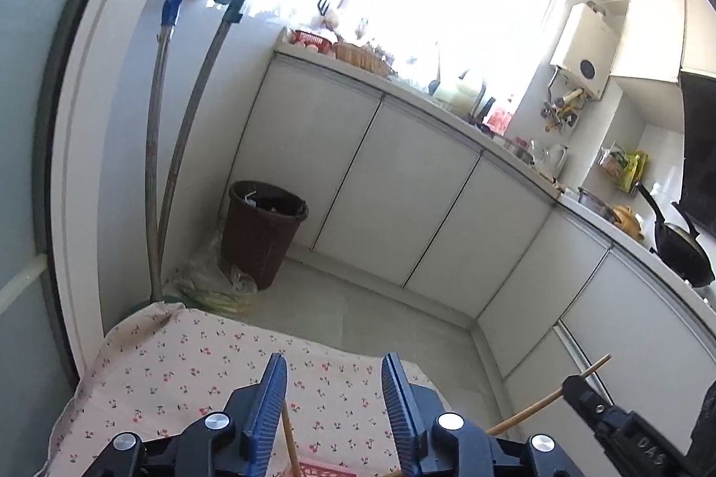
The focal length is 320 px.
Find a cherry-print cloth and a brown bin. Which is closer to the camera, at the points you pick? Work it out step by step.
Cherry-print cloth: at (170, 365), depth ≈ 39.7 cm
Brown bin: at (258, 234), depth ≈ 89.3 cm
Compare the depths: 39.7 < 89.3
Answer: cherry-print cloth
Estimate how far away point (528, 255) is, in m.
1.144
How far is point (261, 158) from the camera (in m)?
1.046
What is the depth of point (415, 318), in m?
1.331
